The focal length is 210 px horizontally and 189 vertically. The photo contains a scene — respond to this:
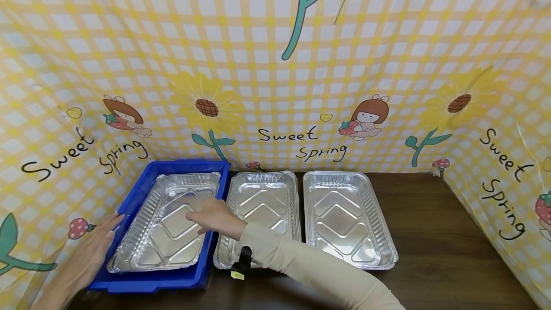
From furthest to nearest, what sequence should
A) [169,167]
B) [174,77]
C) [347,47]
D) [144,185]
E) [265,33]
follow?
[169,167]
[144,185]
[174,77]
[347,47]
[265,33]

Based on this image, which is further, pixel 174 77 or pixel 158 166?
pixel 158 166

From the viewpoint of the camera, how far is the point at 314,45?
38.3 cm

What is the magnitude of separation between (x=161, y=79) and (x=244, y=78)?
0.202m

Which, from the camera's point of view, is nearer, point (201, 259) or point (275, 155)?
point (201, 259)

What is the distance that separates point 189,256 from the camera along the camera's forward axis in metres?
0.515

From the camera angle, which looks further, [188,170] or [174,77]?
[188,170]

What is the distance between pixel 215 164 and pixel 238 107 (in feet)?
0.816

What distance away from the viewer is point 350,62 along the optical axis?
1.398ft

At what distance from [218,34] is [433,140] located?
0.641m

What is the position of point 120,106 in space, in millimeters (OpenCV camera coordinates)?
(-396, -132, 506)

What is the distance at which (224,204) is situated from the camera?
0.409 metres

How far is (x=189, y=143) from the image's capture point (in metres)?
0.615

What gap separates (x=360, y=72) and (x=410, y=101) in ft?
0.546

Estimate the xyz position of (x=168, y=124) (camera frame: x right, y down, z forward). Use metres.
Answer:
(-0.309, -0.090, 0.558)

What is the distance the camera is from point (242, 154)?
0.649 m

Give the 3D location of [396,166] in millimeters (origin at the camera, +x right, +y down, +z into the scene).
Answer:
(386, 44, 724)

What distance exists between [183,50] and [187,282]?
0.483 m

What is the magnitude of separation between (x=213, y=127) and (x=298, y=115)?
23.2cm

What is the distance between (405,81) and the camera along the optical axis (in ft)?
1.543

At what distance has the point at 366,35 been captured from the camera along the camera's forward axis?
386mm

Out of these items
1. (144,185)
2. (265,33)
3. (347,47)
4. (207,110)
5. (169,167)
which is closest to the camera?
(265,33)

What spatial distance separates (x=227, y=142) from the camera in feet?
1.996
